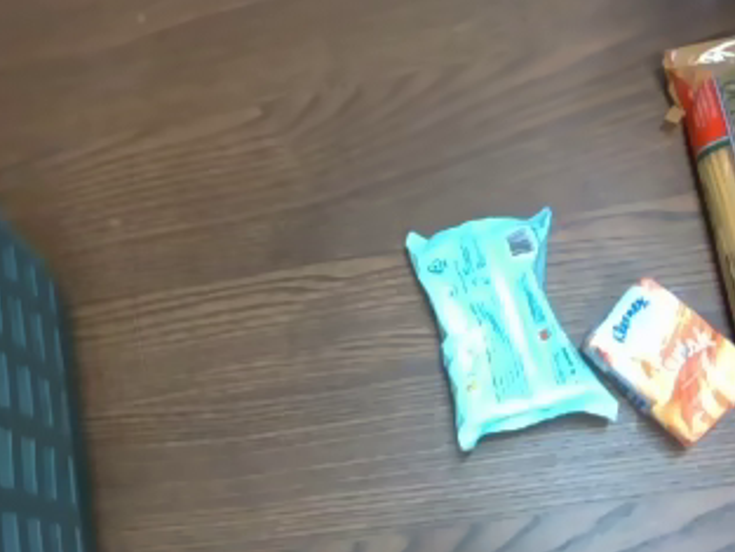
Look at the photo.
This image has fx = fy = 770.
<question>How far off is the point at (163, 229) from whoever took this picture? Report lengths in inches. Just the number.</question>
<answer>19.3</answer>
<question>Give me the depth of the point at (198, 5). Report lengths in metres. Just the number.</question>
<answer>0.554</answer>
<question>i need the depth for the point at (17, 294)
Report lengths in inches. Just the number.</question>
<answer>15.0</answer>
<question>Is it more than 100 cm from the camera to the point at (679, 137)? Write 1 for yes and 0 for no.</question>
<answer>0</answer>
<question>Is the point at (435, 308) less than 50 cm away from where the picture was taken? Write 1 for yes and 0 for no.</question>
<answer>1</answer>
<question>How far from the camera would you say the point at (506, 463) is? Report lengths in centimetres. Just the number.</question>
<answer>40.7</answer>
